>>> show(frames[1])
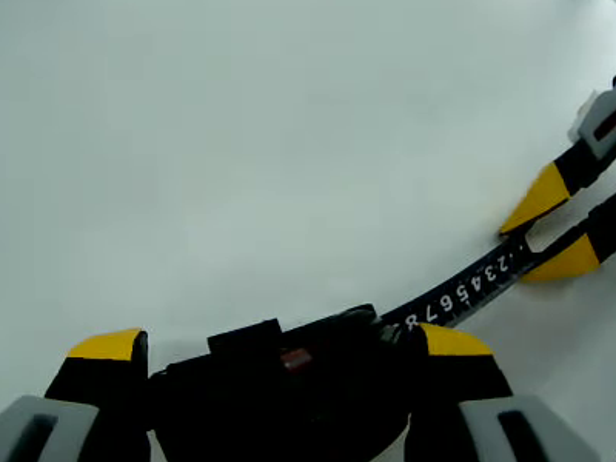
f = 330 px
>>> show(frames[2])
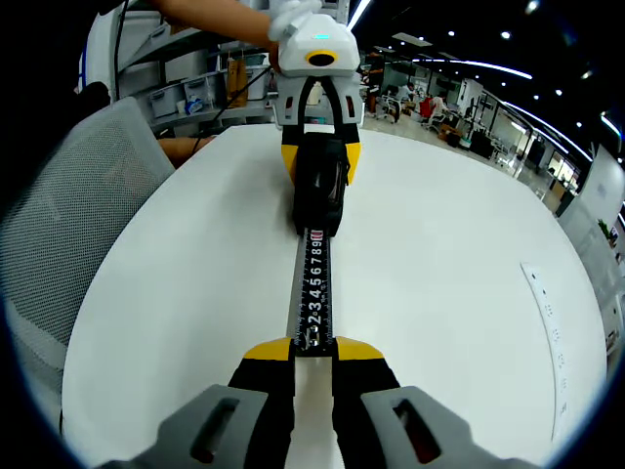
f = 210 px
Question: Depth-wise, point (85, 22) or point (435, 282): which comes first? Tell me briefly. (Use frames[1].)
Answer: That would be point (435, 282).

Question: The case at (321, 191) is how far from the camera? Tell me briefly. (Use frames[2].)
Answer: 17.0 centimeters, roughly.

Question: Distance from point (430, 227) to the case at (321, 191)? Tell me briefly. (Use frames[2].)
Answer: Straight line: 15.0 centimeters.

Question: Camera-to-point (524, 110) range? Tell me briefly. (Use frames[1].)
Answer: I'd estimate 20.0 centimeters.

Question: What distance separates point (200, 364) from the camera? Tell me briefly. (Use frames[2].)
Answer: Point (200, 364) sits about 10.9 centimeters away.

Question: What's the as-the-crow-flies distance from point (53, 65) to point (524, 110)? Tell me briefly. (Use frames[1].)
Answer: About 38.2 centimeters, straight-line.

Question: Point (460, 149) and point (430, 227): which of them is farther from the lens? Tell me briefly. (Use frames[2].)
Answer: That's point (460, 149).

